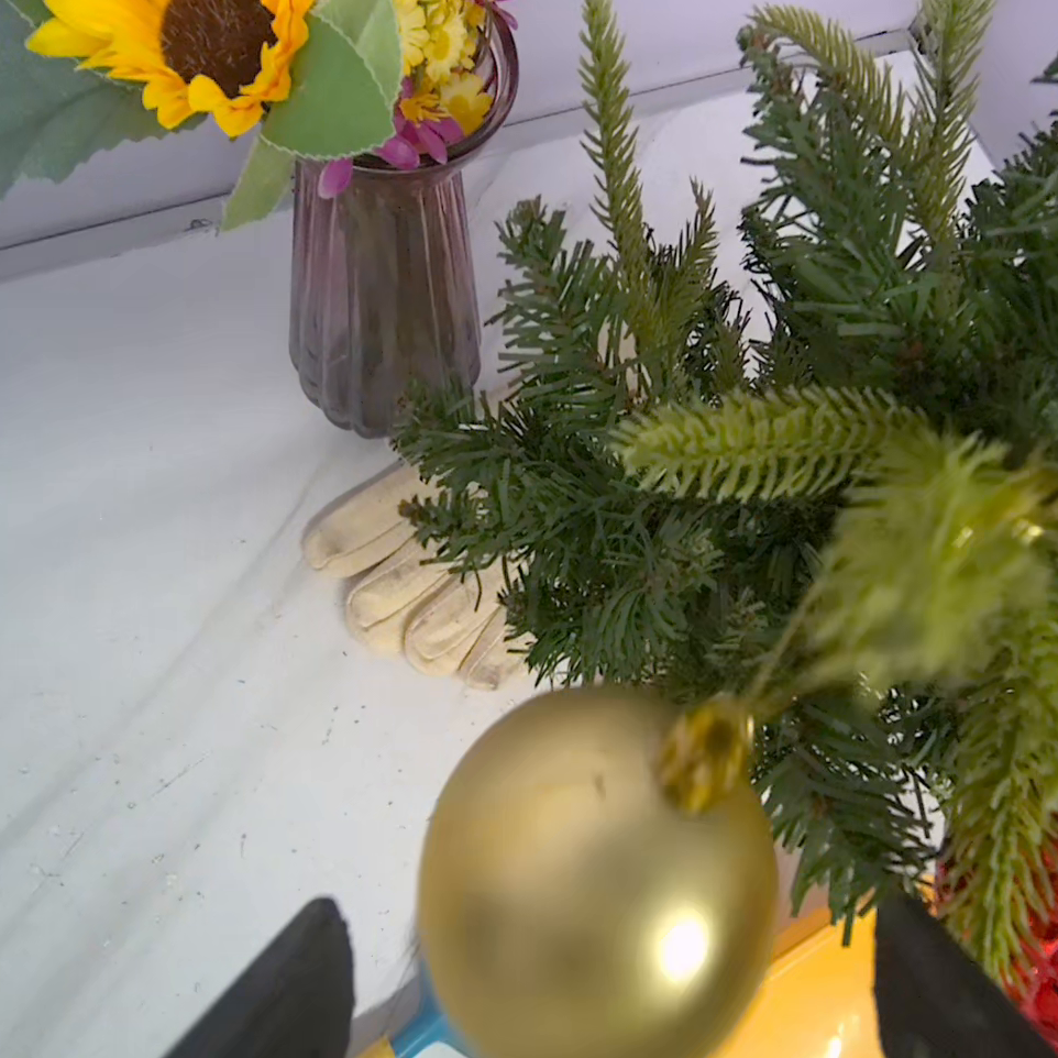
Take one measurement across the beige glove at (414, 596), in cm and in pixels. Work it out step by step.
Actual span ≈ 12.1 cm
Edge pixels: (347, 495), (476, 687)
Span in the image = sqrt((476 - 347)^2 + (687 - 495)^2) = 231 px
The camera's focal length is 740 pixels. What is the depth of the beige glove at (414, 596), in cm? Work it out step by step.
Distance from the camera = focal length * actual span / span in the image = 740 * 12.1 / 231 = 38.8 cm
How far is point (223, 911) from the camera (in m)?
0.344
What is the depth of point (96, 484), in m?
0.384
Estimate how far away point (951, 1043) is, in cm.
7.5
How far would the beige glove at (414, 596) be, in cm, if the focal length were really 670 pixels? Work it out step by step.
Distance from the camera = focal length * actual span / span in the image = 670 * 12.1 / 231 = 35.1 cm
